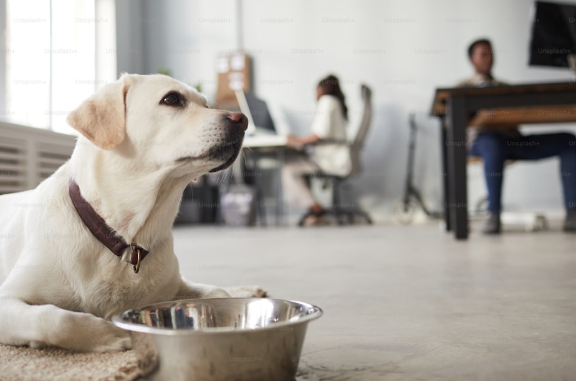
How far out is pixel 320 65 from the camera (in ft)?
23.2

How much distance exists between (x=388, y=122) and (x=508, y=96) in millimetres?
3540

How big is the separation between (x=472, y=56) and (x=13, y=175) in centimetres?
372

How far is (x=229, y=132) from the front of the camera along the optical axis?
123cm

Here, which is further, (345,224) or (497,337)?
(345,224)

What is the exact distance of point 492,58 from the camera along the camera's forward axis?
448cm

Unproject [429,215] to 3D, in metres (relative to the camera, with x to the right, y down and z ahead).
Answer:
(1.75, 0.30, 6.41)

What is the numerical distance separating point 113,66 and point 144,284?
19.9 ft

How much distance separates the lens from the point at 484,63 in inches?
173

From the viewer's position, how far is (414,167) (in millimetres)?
6782

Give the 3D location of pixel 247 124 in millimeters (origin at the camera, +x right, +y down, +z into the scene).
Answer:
(-100, -162, 1267)

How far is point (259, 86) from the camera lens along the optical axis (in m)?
7.15

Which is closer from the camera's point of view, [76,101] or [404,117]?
[76,101]

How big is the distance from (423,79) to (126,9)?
419cm

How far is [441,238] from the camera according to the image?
3.78m

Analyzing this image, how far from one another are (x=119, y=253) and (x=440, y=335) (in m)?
0.74

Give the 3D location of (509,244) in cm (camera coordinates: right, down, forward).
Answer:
(135, 33, 318)

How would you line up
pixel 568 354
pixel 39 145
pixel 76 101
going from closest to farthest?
pixel 568 354
pixel 39 145
pixel 76 101

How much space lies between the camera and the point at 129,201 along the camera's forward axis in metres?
1.20

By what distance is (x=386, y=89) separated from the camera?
22.5 ft

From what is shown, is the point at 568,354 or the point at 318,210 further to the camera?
the point at 318,210

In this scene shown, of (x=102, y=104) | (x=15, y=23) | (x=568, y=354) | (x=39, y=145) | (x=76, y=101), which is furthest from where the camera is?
(x=76, y=101)

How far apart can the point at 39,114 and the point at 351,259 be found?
12.0 ft
